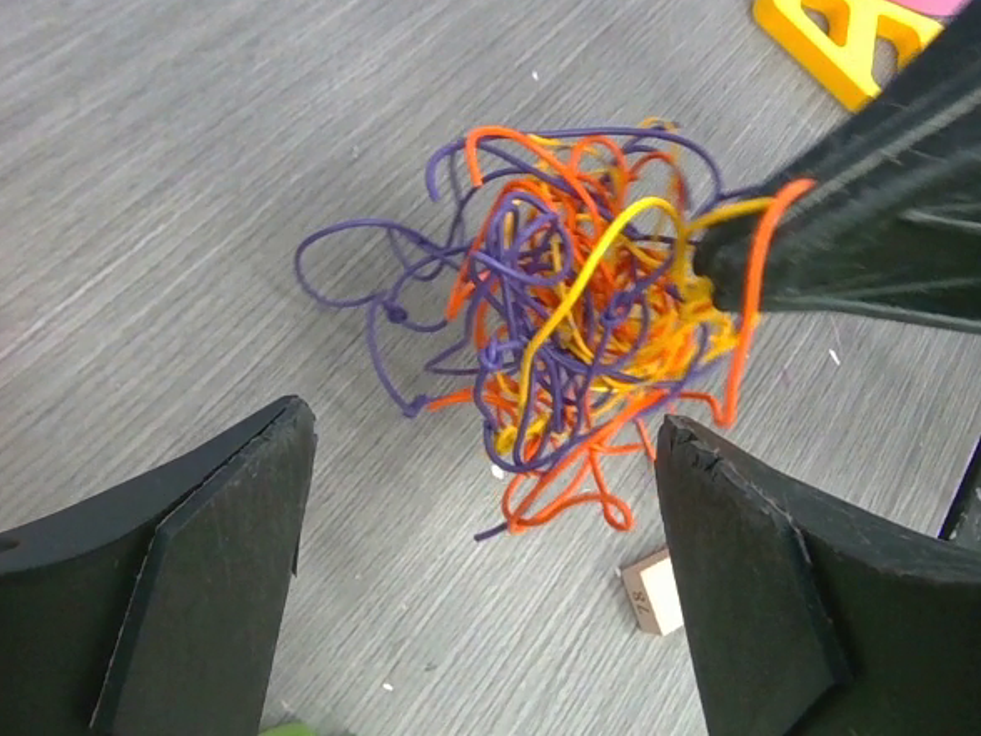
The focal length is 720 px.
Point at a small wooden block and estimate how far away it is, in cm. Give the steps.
Position in the image: (651, 593)
Edge pixels: (643, 559), (667, 634)
Size in pixels = √((667 − 643)² + (634 − 559)²) = 79 px
Real size ≈ 2.8 cm
Depth = focal length × real size ÷ size in pixels = 720 × 2.8 ÷ 79 = 25.5 cm
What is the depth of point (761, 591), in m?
0.090
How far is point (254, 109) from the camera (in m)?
0.264
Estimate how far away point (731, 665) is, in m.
0.101
